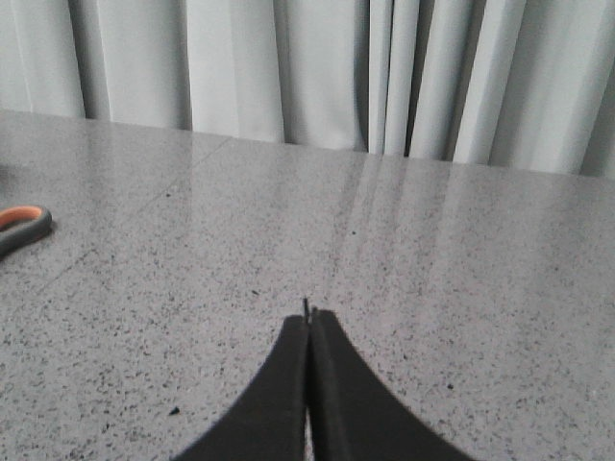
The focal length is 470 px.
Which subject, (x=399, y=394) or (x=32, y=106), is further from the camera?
(x=32, y=106)

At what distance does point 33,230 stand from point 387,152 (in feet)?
1.48

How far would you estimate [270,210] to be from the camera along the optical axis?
421mm

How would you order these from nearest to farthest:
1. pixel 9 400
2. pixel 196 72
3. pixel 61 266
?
pixel 9 400, pixel 61 266, pixel 196 72

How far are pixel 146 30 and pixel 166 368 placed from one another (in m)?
0.53

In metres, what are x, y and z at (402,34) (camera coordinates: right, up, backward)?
(0.114, 0.233, -0.591)

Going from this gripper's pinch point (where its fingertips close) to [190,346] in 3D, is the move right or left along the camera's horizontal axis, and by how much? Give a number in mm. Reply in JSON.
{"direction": "left", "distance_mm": 64}

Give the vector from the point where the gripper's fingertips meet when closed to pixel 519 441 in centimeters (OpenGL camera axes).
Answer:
(9.1, -6.5, -9.1)

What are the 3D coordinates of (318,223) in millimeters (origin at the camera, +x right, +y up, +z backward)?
(6, -2, -405)

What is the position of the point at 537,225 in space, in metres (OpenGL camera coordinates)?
(0.209, -0.004, -0.438)

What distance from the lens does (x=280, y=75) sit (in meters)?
0.64

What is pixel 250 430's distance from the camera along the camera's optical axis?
0.223ft

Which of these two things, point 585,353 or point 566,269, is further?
point 566,269

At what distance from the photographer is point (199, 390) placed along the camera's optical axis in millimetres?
221

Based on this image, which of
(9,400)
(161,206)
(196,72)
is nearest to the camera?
(9,400)

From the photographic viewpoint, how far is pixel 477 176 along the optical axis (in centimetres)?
56.8

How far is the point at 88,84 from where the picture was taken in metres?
0.68

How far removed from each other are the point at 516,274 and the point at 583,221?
0.16 m

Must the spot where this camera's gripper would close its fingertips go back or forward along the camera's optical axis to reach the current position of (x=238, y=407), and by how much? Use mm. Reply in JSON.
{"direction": "back", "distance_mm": 43}

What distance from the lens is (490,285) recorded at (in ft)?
1.08

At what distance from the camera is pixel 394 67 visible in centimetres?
60.8

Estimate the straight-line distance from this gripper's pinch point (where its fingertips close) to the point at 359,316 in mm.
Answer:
171

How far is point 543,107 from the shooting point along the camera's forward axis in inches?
23.78

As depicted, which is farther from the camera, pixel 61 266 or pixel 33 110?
pixel 33 110

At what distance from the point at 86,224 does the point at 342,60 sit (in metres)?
0.40

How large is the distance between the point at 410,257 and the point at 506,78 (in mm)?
361

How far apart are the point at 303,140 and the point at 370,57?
0.15 m
